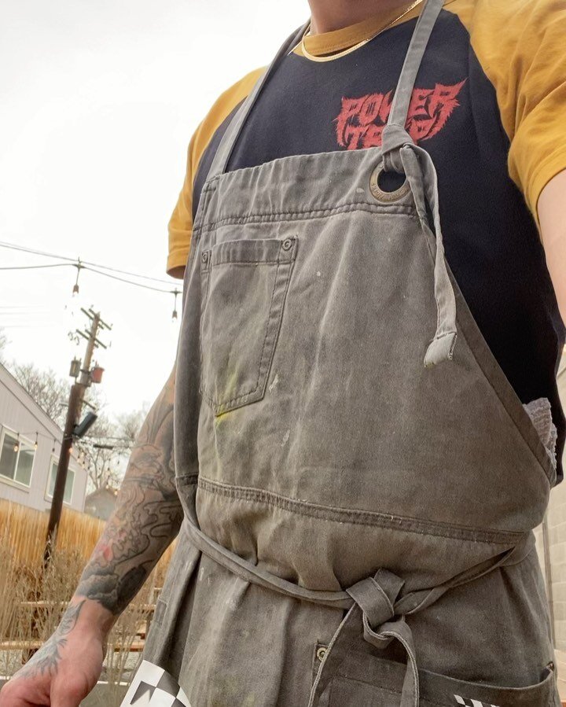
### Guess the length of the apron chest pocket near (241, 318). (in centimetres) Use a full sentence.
Based on the photo, the length of the apron chest pocket near (241, 318) is estimated at 16.3 centimetres.

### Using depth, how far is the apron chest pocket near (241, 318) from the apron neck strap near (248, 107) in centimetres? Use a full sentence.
From the apron chest pocket near (241, 318) to the apron neck strap near (248, 107) it is 24.2 centimetres.

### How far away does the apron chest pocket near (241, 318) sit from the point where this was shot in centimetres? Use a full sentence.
The apron chest pocket near (241, 318) sits 98.5 centimetres from the camera.

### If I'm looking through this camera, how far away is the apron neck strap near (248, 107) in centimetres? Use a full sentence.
Measured from the camera, the apron neck strap near (248, 107) is 108.8 centimetres away.

